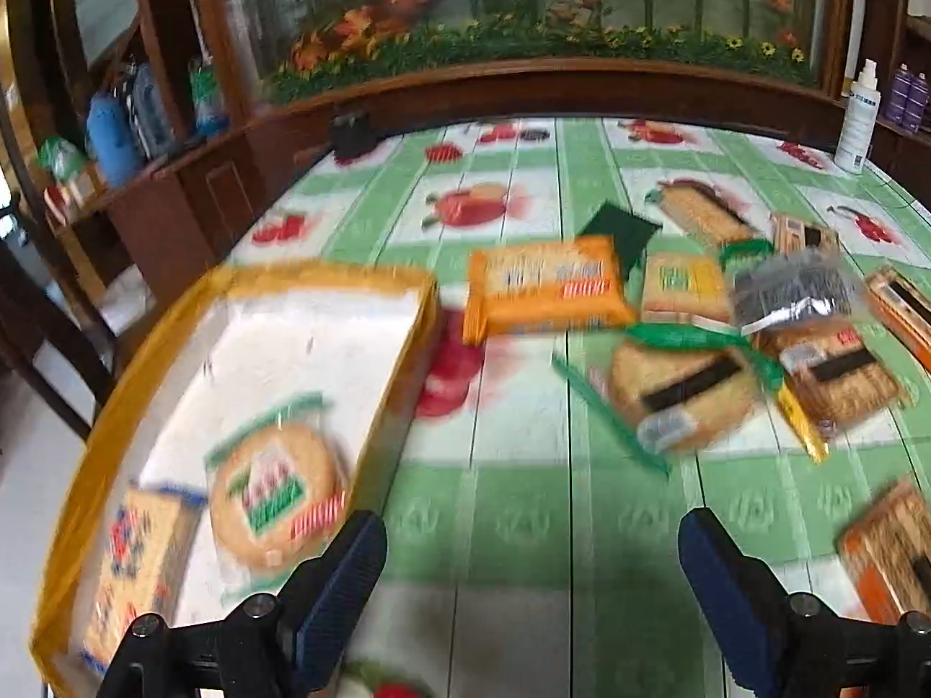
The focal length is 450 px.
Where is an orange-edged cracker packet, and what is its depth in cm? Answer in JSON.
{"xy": [562, 284], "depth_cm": 24.6}
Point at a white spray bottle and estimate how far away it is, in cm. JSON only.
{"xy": [859, 125], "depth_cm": 38.0}
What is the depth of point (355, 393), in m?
0.228
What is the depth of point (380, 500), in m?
0.183
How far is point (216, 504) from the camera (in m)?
0.171
